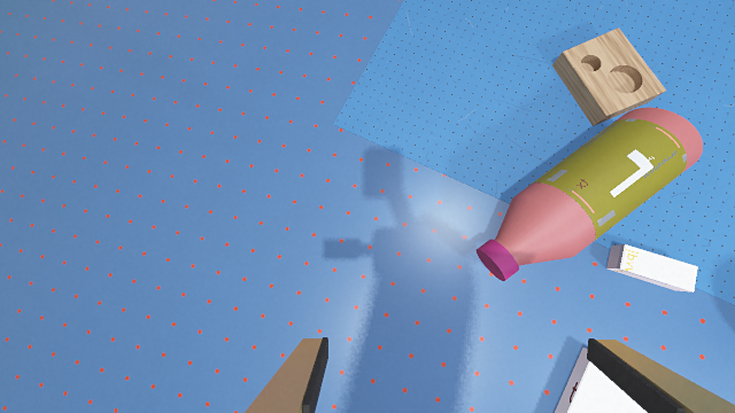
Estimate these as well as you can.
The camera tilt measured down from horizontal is 77 degrees.
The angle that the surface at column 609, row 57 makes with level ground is 0 degrees.
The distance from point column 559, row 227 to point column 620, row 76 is 178 mm.
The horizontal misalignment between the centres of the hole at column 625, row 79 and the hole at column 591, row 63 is 31 mm.
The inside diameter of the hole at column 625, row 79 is 28 mm.
